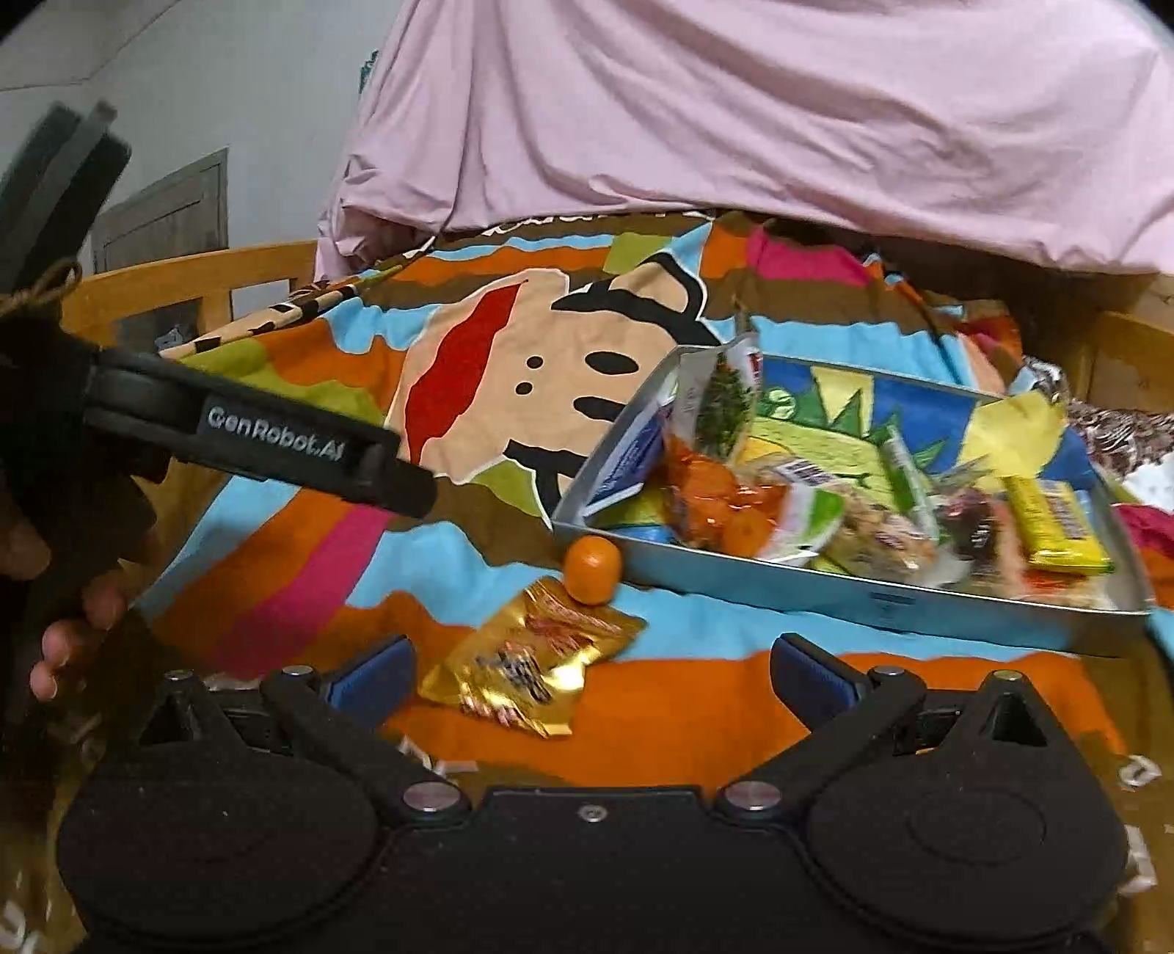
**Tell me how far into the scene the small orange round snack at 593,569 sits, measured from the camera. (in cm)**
26.5 centimetres

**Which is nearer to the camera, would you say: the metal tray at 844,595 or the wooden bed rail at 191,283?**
the metal tray

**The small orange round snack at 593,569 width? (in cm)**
2.9 centimetres

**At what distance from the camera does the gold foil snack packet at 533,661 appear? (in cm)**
22.1 centimetres

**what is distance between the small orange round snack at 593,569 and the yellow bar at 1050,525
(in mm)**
265 millimetres

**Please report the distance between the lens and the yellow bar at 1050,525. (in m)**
0.233 metres

